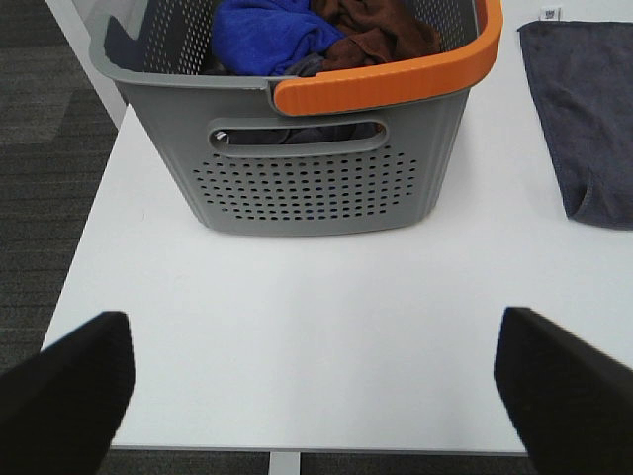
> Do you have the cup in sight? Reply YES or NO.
NO
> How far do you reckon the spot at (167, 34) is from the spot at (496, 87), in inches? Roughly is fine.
13
